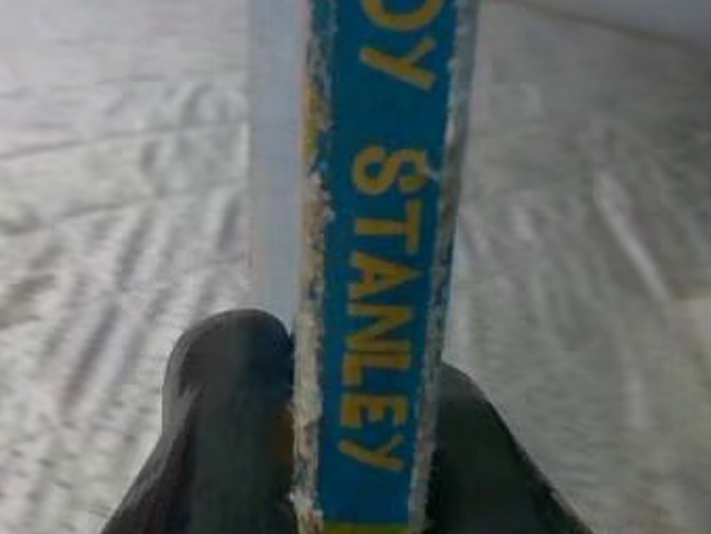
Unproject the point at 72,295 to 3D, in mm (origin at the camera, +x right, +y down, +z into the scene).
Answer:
(-204, 20, 595)

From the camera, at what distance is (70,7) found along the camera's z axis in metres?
0.966

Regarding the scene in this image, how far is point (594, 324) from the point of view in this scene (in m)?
0.766

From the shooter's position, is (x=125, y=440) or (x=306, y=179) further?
(x=125, y=440)

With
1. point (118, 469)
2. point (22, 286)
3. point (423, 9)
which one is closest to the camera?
point (423, 9)

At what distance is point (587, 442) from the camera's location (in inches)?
25.17

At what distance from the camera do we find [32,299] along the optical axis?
0.580 meters

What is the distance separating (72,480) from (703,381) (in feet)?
1.742

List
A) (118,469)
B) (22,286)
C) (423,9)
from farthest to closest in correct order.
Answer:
(22,286)
(118,469)
(423,9)

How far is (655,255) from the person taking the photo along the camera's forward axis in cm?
89.7

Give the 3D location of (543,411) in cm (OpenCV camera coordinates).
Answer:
(13.9, 10.9, 65.3)

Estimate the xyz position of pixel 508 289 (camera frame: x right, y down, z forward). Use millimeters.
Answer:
(131, 20, 770)

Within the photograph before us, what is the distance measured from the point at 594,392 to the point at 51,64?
60.3 centimetres

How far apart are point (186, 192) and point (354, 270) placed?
0.699 metres

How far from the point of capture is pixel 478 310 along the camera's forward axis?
2.394 feet

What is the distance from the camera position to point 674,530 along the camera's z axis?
596 mm

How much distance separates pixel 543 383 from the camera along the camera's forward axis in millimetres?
679

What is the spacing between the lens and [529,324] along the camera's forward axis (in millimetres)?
736

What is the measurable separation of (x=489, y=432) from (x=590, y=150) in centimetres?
101.7

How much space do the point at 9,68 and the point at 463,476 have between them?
2.823ft

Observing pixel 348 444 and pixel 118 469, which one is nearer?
pixel 348 444

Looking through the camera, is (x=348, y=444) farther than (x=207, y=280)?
No

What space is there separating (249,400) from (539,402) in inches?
24.04
